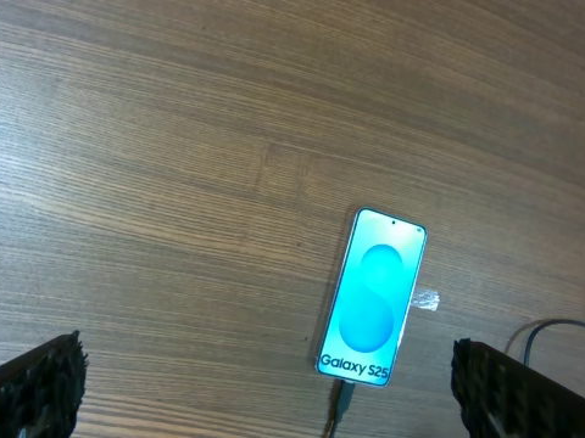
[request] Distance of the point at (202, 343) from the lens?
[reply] 311 mm.
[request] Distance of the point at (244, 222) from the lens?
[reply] 322 mm.
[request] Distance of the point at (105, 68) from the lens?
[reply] 295 mm.
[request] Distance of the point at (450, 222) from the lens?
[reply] 378 mm.
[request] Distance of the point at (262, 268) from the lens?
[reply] 326 mm.
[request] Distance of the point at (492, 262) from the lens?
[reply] 390 mm.
